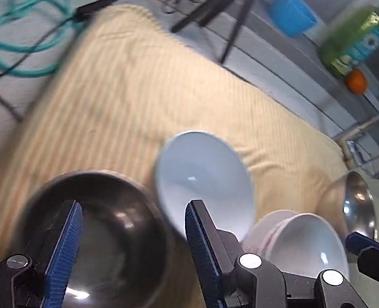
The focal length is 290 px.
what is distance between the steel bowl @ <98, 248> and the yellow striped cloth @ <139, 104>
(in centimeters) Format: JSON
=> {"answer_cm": 16.9}
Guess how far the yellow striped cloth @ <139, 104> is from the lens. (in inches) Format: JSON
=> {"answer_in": 12.3}
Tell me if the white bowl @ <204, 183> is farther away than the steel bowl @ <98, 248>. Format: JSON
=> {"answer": true}
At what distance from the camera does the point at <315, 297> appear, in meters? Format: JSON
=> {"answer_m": 0.073}
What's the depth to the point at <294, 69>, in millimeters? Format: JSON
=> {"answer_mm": 610}
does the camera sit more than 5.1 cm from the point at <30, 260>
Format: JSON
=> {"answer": true}
